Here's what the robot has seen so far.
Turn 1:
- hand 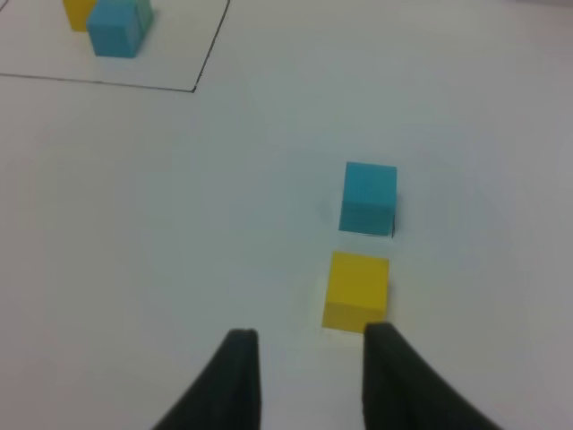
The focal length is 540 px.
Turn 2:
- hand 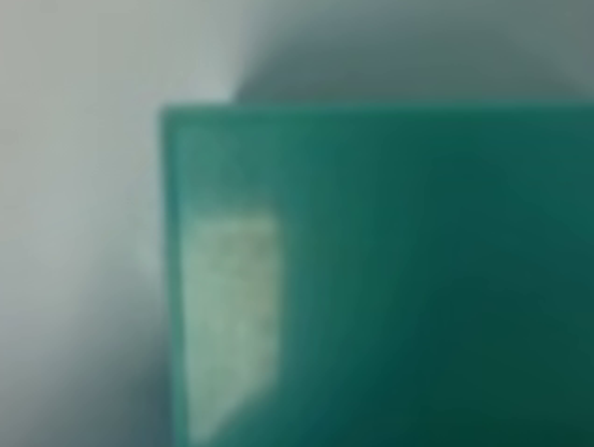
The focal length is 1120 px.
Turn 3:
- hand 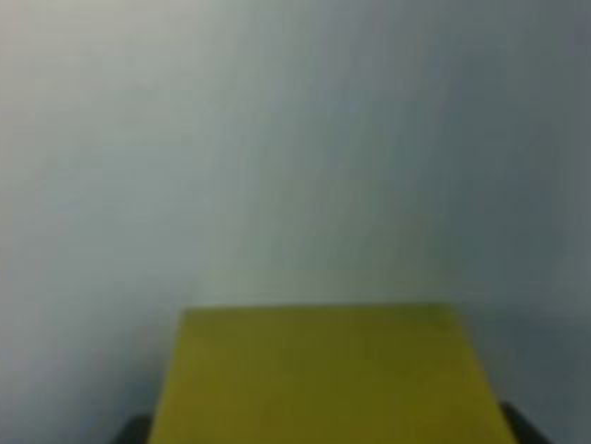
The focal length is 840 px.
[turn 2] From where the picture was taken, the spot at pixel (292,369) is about 90 millimeters away.
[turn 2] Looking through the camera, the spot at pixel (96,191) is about 130 millimeters away.
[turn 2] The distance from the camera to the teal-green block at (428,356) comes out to 89 millimeters.
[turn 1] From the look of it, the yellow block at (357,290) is 364 millimeters from the camera.
